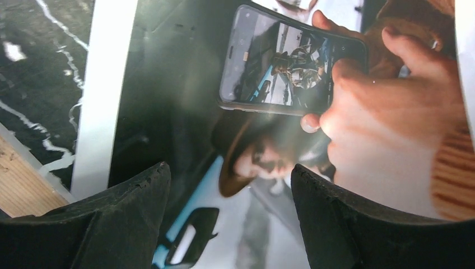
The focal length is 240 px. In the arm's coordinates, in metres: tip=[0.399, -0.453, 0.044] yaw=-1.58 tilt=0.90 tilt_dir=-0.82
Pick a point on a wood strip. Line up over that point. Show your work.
Wood strip: at (30, 197)
Going straight down, the gripper lands at: (209, 156)
Offset right in the image ~ -0.094 m
Offset up in the image ~ 0.006 m (as if seen from straight overhead; perspective puts the point's pixel below the landing spot)
Image right, in the arm's axes = (cos(yaw), sin(yaw)) = (cos(-1.58), sin(-1.58)) = (-0.009, -1.000)
Image up, in the arm's axes = (-sin(yaw), cos(yaw)) = (1.000, -0.009)
Move = offset right * image right + offset up * image up = -0.094 * (-0.009, -1.000) + 0.006 * (1.000, -0.009) = (0.007, 0.094) m
Target = tip + move = (0.399, -0.453) + (0.007, 0.094) = (0.406, -0.359) m
Distance to move = sqrt(0.007**2 + 0.094**2) = 0.094 m
Lined up before the move (within 0.02 m)? 0.094 >= 0.02, so no
